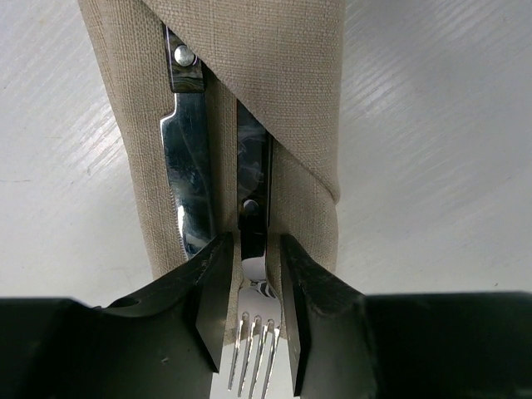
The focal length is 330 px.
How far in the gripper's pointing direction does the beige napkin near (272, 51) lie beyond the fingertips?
21 mm
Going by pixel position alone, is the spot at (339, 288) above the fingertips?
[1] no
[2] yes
1
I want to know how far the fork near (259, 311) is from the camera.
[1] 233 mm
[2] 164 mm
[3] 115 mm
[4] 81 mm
2
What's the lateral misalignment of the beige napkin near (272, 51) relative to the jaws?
right 7 mm
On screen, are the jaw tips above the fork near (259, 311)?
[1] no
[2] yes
2
